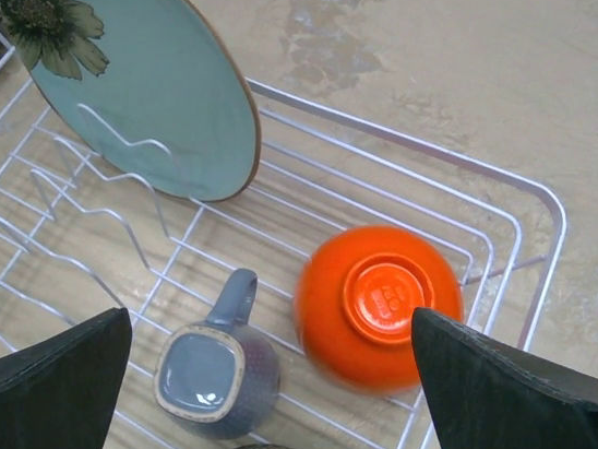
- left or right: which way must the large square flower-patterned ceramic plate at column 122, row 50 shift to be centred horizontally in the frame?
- right
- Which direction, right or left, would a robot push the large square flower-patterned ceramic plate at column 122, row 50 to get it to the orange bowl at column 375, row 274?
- right
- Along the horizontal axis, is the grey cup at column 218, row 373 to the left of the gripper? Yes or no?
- yes
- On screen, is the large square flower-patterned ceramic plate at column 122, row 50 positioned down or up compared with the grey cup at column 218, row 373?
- up
